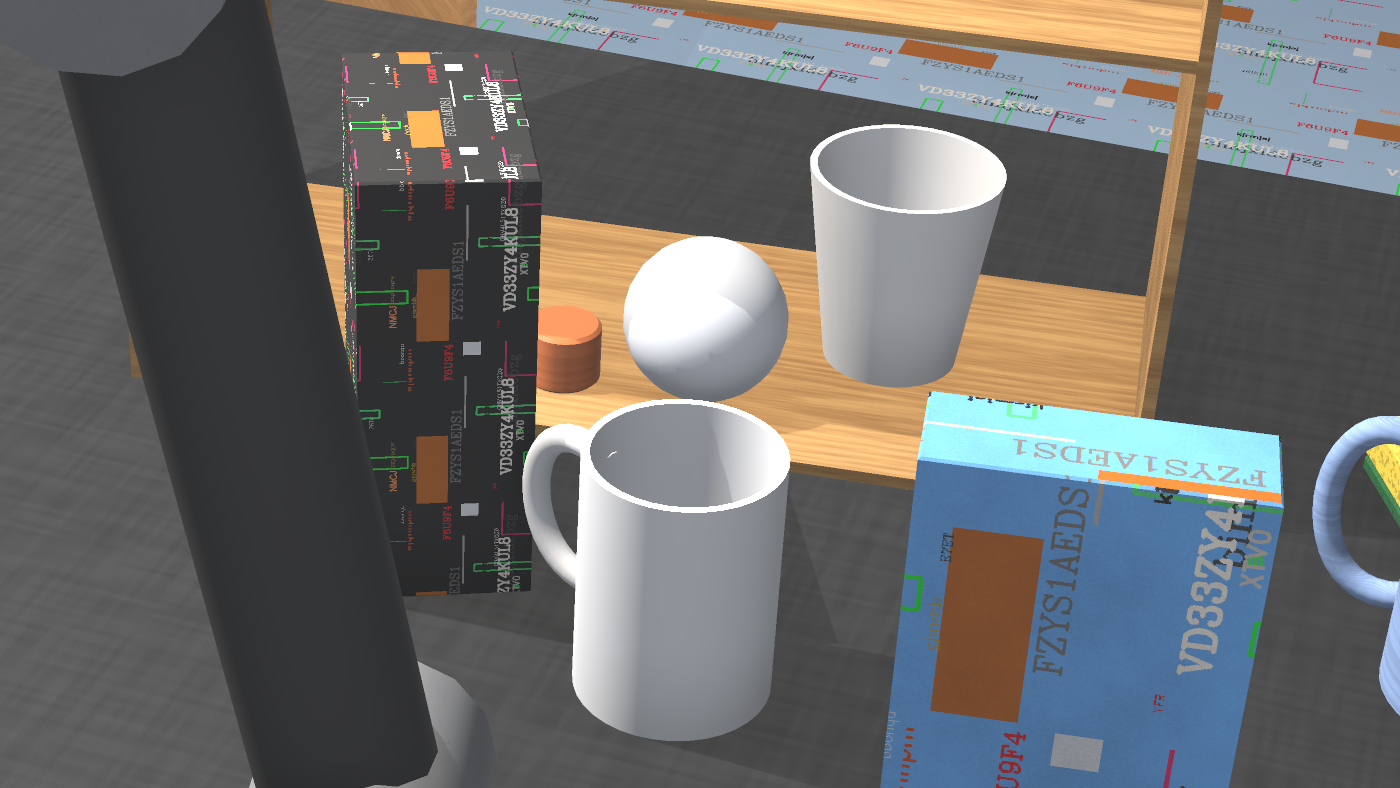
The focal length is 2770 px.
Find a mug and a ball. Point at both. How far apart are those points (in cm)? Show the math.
Mug: pixel (669, 567), depth ≈ 91.0 cm
Ball: pixel (705, 319), depth ≈ 108.5 cm
Gap across the image ≈ 8.7 cm
Depth gap = 108.5 - 91.0 = 17.5 cm
Total distance = sqrt(gap across the image^2 + depth gap^2) = sqrt(8.7^2 + 17.5^2) = 19.5 cm
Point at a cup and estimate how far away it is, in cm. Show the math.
Location: (900, 256)
Edges: (908, 125), (908, 386)
Size in the image = 386 - 125 = 261 px
Real size ≈ 11.0 cm
Depth = focal length * real size / size in the image = 2770 * 11.0 / 261 = 116.7 cm
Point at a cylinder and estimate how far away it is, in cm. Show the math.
Location: (568, 349)
Edges: (568, 392), (570, 306)
Size in the image = sqrt((570 - 568)^2 + (392 - 306)^2) = 86 px
Real size ≈ 3.6 cm
Depth = focal length * real size / size in the image = 2770 * 3.6 / 86 = 116.0 cm
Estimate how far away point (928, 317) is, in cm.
112.5
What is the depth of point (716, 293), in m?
1.086
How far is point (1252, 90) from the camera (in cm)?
354.5
